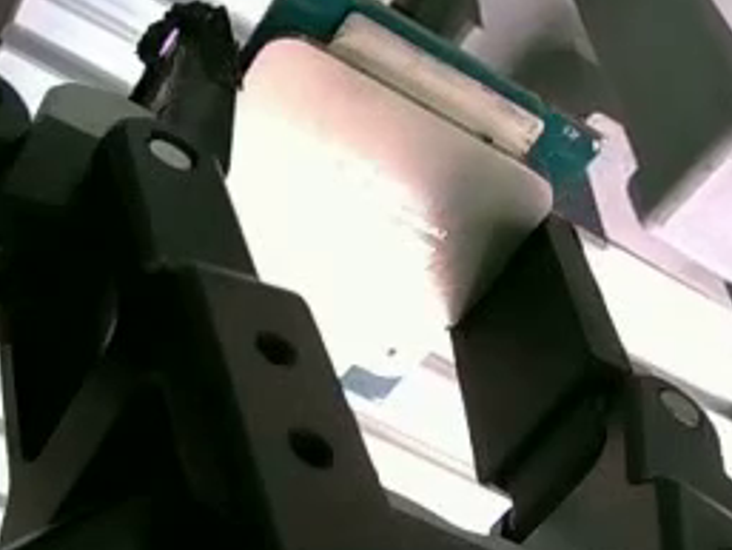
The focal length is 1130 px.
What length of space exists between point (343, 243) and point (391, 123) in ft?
0.060

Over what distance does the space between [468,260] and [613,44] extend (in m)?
0.156

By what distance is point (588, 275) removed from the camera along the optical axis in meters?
0.142

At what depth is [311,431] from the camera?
8.1cm

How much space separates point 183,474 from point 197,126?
0.052 meters

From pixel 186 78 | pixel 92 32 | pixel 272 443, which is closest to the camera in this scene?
pixel 272 443

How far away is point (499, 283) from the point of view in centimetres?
15.1

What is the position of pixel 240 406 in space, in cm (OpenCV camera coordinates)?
(-0.9, 0.9, 7.8)

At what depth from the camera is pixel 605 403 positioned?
0.127m

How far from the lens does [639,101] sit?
254 millimetres

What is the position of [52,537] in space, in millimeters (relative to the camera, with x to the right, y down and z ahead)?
(-21, 17, 73)

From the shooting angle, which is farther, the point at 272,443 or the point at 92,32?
the point at 92,32

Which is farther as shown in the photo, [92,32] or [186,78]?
[92,32]

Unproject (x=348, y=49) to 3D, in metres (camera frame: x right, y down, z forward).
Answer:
(-0.002, -0.027, 0.134)

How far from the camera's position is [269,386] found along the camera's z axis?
0.269 feet

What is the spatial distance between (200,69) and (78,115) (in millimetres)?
19

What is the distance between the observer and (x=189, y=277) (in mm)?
90

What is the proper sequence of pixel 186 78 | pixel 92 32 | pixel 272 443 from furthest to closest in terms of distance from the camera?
pixel 92 32
pixel 186 78
pixel 272 443

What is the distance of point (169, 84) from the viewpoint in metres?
0.131

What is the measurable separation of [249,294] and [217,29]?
0.190 ft

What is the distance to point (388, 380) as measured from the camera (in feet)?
0.531
